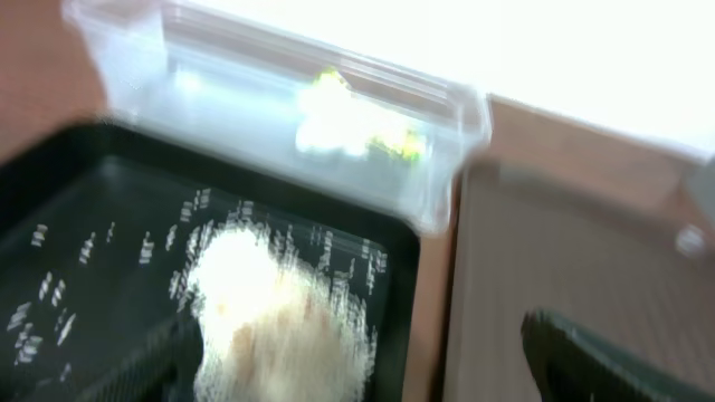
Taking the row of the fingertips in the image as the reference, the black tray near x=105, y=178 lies above it.
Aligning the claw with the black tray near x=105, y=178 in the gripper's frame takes 19.8cm left and 3.4cm down.
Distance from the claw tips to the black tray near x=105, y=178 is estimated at 27.5cm.
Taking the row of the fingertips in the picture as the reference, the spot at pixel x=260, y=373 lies below it.
